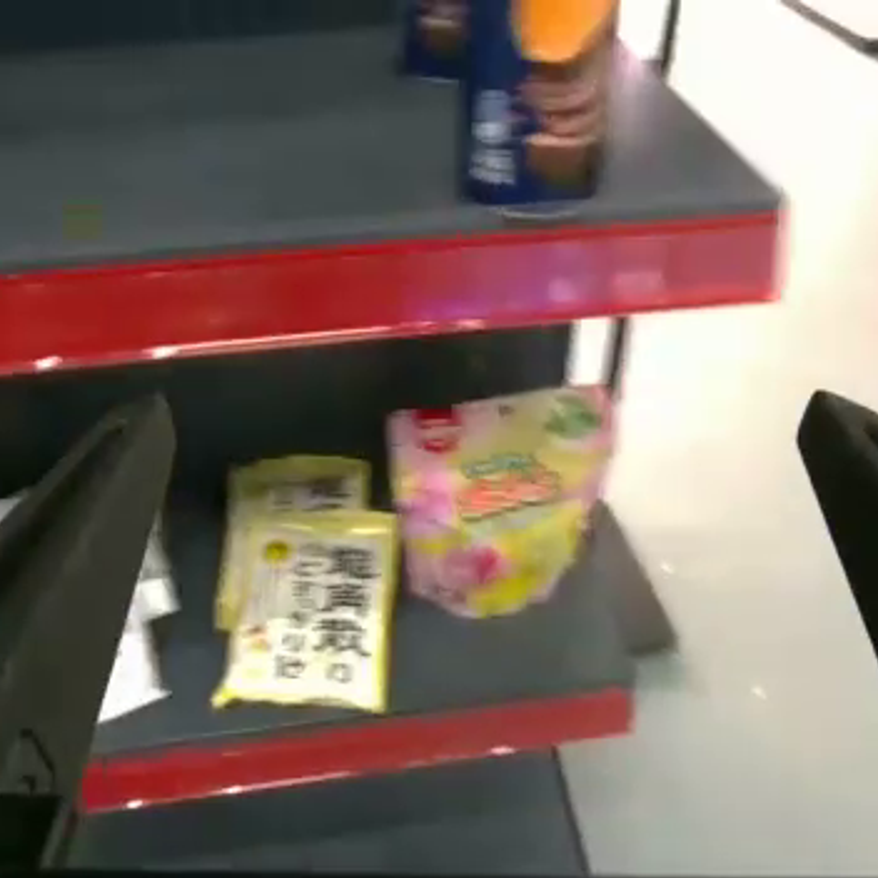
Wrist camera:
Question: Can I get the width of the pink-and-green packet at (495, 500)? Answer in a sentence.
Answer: I'd put it at 0.161 meters.

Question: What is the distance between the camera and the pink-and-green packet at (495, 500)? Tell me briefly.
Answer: 0.635 meters or so.

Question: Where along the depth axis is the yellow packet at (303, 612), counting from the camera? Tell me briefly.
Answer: Approximately 0.685 meters.

